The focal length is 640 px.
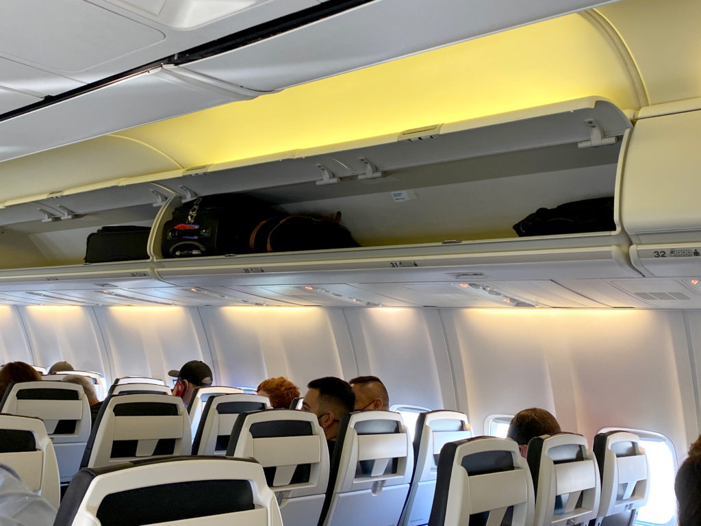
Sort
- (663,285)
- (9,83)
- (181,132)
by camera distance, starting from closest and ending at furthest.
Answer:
(9,83) < (663,285) < (181,132)

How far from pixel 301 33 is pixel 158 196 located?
14.7 ft

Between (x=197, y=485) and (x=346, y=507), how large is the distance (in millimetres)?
2220

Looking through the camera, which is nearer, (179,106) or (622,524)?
(179,106)

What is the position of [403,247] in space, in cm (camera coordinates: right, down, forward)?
(38, -11, 461)

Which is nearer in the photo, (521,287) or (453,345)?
(521,287)

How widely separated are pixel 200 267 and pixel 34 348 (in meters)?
10.8

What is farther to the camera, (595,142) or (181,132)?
(181,132)

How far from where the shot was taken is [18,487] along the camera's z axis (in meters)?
2.14

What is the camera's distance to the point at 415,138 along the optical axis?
12.7 ft

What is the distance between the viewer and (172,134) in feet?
18.1

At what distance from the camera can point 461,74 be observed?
3973 millimetres

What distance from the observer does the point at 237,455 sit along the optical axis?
3266 millimetres

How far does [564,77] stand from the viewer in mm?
3730

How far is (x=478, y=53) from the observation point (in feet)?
12.4

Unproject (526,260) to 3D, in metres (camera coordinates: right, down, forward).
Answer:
(1.09, -0.01, 4.01)

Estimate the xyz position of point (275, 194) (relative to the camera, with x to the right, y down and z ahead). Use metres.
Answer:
(-0.67, -0.61, 5.77)

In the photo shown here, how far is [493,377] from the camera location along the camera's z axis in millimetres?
7039

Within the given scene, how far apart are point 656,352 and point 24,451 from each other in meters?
5.12

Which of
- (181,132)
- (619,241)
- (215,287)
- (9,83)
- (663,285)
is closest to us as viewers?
(9,83)

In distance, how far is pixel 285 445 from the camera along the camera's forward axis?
134 inches

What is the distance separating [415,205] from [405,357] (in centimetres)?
319

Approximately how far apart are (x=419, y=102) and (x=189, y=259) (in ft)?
8.99
